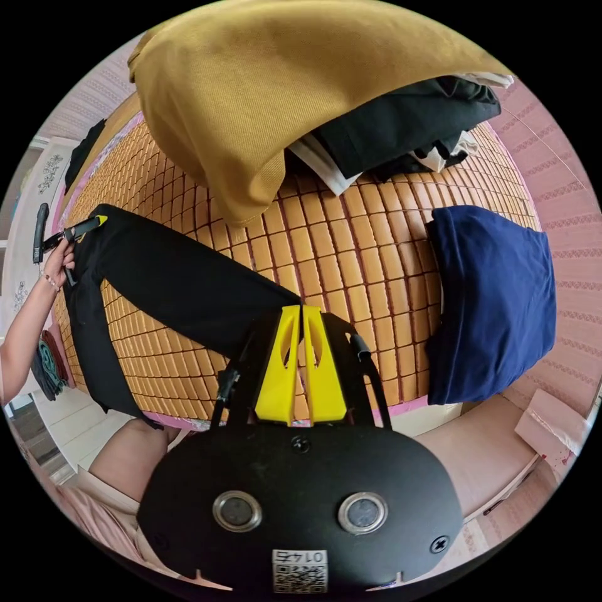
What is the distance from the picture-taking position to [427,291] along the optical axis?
0.597ft

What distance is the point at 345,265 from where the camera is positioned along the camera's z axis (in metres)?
0.191

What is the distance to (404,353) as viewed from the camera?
19.2cm

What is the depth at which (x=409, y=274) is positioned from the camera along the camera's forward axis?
18.3 centimetres

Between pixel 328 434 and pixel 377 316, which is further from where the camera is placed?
pixel 377 316

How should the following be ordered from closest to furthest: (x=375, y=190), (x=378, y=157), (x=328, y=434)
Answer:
(x=328, y=434)
(x=378, y=157)
(x=375, y=190)

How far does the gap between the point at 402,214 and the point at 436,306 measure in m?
0.122

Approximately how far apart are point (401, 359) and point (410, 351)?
0.050ft

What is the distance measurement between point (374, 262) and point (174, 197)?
0.312m

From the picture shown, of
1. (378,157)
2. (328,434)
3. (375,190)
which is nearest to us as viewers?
(328,434)

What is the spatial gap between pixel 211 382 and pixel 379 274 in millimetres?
266

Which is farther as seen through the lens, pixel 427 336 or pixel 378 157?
pixel 427 336

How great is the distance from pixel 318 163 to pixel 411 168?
4.27 inches

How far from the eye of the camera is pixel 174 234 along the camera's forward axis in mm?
205

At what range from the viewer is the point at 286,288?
0.657 feet

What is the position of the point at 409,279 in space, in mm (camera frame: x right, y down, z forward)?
(129, -32, 183)

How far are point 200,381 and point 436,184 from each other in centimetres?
44.7

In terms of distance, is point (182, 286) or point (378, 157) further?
point (182, 286)

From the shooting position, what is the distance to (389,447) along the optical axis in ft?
0.134

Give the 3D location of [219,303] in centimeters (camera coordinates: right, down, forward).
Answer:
(-10.2, -0.5, 21.1)

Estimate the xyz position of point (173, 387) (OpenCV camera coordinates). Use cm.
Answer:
(-21.4, 13.6, 23.4)

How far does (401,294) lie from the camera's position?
18.6 centimetres

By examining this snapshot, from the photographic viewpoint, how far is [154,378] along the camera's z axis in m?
0.237
